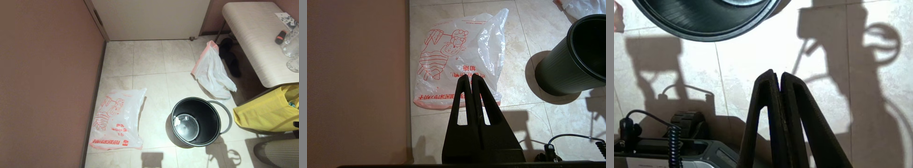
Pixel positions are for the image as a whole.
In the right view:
Find the distance between the spot at pixel x=859, y=103 and the spot at pixel x=645, y=167. Measure in centimetres. Leave out the unit.
Answer: 49.9
Depth of the spot at pixel x=875, y=97 from the viewer (centimetres)? Leave out the unit.
Answer: 73.7
Which sits in front relative to the camera, the spot at pixel x=859, y=103 or the spot at pixel x=679, y=130?
Answer: spot at pixel x=679, y=130
Check: the spot at pixel x=645, y=167 nearer than 120 centimetres to camera?
Answer: yes
